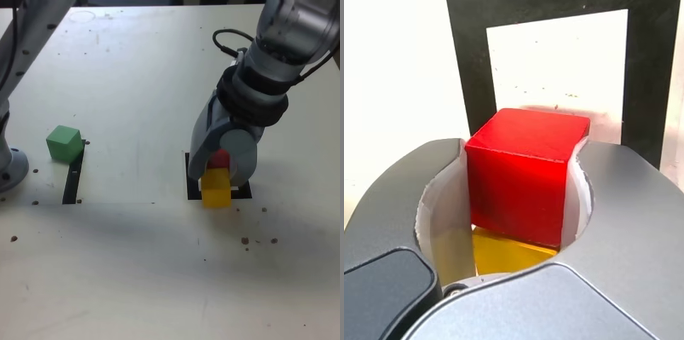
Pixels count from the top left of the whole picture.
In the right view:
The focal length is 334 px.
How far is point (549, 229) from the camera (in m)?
0.12
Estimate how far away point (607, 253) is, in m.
0.07
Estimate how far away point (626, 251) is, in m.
0.07
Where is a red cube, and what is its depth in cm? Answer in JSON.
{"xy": [526, 174], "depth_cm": 11.3}
